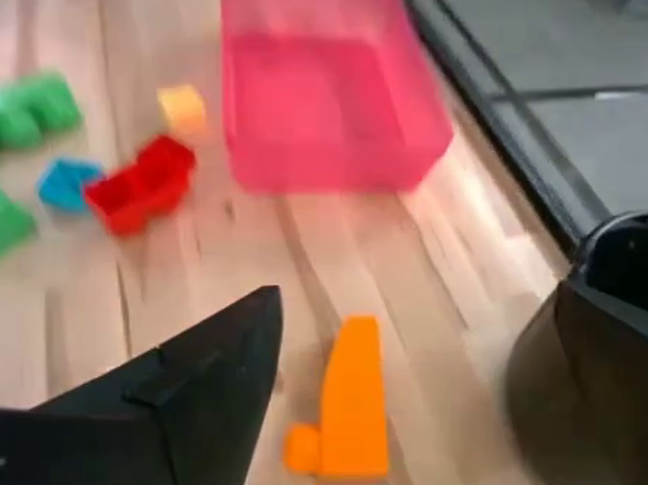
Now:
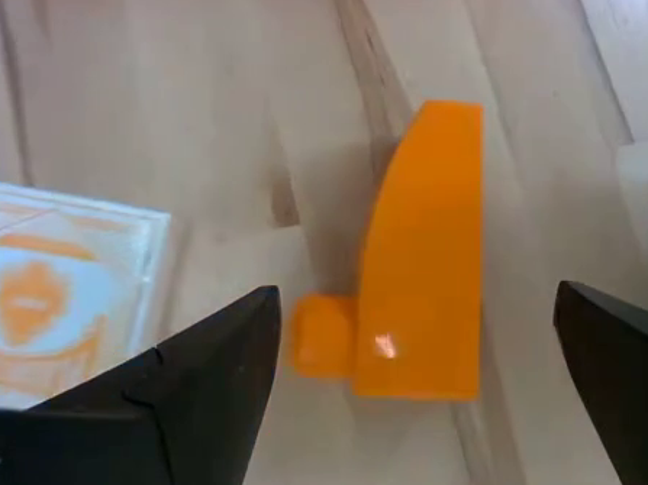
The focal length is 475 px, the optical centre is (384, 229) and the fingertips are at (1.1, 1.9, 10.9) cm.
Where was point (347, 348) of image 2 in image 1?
[317, 451]
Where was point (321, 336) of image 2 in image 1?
[302, 448]
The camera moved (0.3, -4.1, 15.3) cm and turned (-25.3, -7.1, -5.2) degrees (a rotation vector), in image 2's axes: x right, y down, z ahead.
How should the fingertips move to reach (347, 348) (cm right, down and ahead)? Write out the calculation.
Match in image 1: (317, 451)
Lens distortion: small
Without the rotation = (317, 451) rotated by (25.3, 7.1, 5.2) degrees = (372, 222)
Parallax in y = 222 - 348 = -126 px
Pixels from centre = 222 - 229 = -7 px
Depth = (focal length × move down - pixels from centre × move ahead) / parallax = (475 × (-4.1) - (-7) × 15.3) / (-126) = (-1947.5 - (-107.1)) / (-126) = -1840.4 / (-126) = 14.6 cm
Right of the camera = (x - centre x) × depth / focal length = (347 - 384) × 14.6 / 475 = -1.1 cm
Down from the camera = (y - centre y) × depth / focal length = (348 - 229) × 14.6 / 475 = 3.7 cm
From the fingertips = (right, down, depth) - fingertips = (-1.1, 3.7, 14.6) - (1.1, 1.9, 10.9) = (-2.2, 1.8, 3.7) cm
Between the fingers? no
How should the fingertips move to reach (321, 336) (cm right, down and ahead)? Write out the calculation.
Match in image 1: (302, 448)
Lens distortion: small
Without the rotation = (302, 448) rotated by (25.3, 7.1, 5.2) degrees = (359, 218)
Parallax in y = 218 - 336 = -118 px
Pixels from centre = 218 - 229 = -11 px
Depth = (focal length × move down - pixels from centre × move ahead) / parallax = (475 × (-4.1) - (-11) × 15.3) / (-118) = (-1947.5 - (-168.3)) / (-118) = -1779.2 / (-118) = 15.1 cm
Right of the camera = (x - centre x) × depth / focal length = (321 - 384) × 15.1 / 475 = -2.0 cm
Down from the camera = (y - centre y) × depth / focal length = (336 - 229) × 15.1 / 475 = 3.4 cm
From the fingertips = (right, down, depth) - fingertips = (-2.0, 3.4, 15.1) - (1.1, 1.9, 10.9) = (-3.1, 1.5, 4.2) cm
Between the fingers? no
